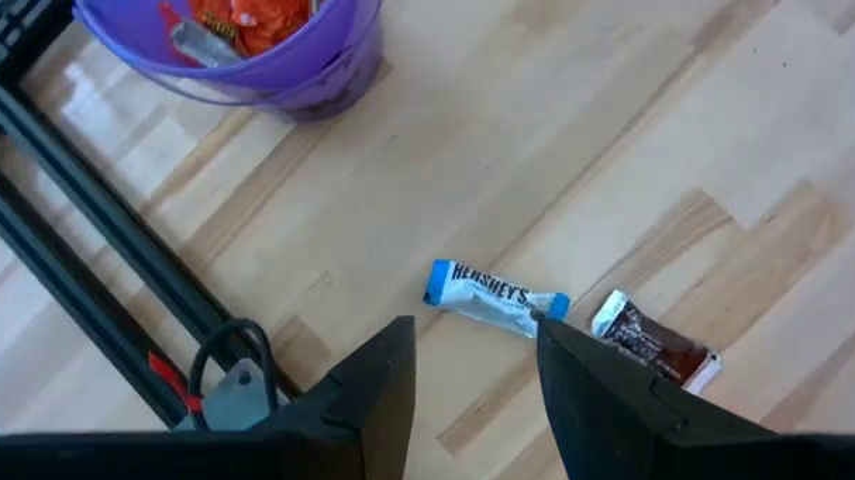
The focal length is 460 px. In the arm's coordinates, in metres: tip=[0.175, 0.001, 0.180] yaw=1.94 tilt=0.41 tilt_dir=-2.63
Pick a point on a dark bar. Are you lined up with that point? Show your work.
Dark bar: pixel (80, 293)
Where the gripper would land: (472, 304)
Gap right in the image ≈ -0.265 m
Gap up in the image ≈ 0.007 m
Image right, in the arm's axes = (cos(yaw), sin(yaw)) = (cos(1.94), sin(1.94)) = (-0.361, 0.933)
Image up, in the arm's axes = (-sin(yaw), cos(yaw)) = (-0.933, -0.361)
Move = gap right · image right + gap up · image up = -0.265 · (-0.361, 0.933) + 0.007 · (-0.933, -0.361) = (0.089, -0.250) m
Goal = tip + move = (0.175, 0.001) + (0.089, -0.250) = (0.264, -0.249) m
Distance to move = √(0.089² + (-0.250)²) = 0.265 m
Lined up (within 0.02 m)? 0.265 ≥ 0.02, so no
